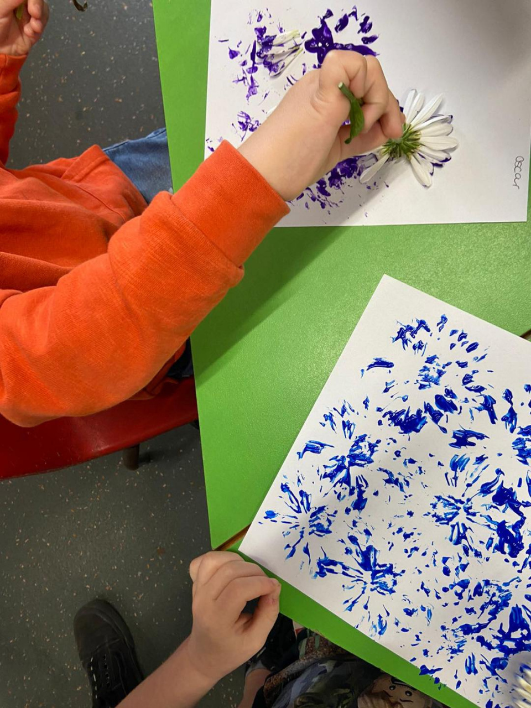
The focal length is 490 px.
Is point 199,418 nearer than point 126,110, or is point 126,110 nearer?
point 199,418

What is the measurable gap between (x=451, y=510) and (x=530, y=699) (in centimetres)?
19

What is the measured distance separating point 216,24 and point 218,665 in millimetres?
666

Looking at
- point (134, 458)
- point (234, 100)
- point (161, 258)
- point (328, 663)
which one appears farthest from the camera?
point (134, 458)

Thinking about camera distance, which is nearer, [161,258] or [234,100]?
[161,258]

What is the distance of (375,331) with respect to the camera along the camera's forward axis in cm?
47

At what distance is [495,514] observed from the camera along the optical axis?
46 cm

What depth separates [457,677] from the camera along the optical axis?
486 millimetres

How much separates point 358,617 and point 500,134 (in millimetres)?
485

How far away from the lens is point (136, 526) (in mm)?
1009

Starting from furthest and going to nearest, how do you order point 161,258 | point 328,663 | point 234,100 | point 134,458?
1. point 134,458
2. point 328,663
3. point 234,100
4. point 161,258

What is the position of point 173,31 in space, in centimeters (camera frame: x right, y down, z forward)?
(-9, -33, 51)

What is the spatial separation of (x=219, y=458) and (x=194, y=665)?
24 centimetres

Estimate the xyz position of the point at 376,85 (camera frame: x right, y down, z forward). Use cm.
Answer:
(9, -23, 41)

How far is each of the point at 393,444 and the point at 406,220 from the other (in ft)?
0.70

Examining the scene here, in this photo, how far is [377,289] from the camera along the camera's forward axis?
0.47 m

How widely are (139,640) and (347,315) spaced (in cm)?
86

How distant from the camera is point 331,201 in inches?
18.8

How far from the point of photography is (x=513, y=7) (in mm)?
436

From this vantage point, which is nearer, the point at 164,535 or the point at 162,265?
the point at 162,265

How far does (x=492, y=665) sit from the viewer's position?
48 centimetres

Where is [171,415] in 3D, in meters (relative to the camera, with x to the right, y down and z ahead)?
(-0.12, 0.08, 0.63)

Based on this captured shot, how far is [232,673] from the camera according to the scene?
3.01 feet
